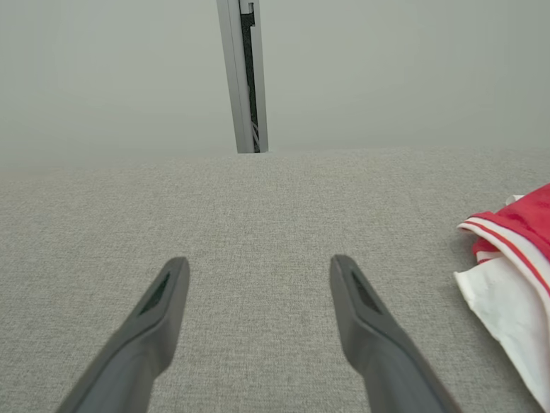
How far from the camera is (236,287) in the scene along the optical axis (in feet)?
0.722

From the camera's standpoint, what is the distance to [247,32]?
645 millimetres

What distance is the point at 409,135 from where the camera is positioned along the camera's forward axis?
28.06 inches

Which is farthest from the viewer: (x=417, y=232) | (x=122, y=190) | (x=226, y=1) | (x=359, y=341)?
(x=226, y=1)

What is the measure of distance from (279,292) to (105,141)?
649 millimetres

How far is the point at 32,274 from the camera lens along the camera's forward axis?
0.239 m

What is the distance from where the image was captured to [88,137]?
71.7cm

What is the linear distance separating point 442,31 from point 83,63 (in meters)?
0.638

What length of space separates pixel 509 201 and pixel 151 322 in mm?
304

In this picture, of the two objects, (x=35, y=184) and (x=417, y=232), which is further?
(x=35, y=184)

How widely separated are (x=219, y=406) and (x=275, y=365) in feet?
0.113

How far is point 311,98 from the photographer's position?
685 millimetres

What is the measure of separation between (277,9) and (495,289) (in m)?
0.577

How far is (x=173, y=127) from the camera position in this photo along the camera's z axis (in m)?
0.707

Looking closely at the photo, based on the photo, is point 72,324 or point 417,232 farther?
point 417,232

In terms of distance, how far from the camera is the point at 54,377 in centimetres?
17.1

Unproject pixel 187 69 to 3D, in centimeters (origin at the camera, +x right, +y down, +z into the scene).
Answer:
(-16.3, -25.2, 65.5)

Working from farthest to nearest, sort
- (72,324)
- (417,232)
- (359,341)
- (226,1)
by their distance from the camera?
(226,1) > (417,232) > (72,324) > (359,341)

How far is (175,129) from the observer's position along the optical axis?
0.710 meters

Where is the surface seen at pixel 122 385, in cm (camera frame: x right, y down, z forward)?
(-2.9, 3.4, 6.2)

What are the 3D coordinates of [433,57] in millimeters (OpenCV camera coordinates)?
(273, -257, 640)

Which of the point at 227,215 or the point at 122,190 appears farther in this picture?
the point at 122,190

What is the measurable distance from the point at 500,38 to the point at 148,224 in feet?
2.159
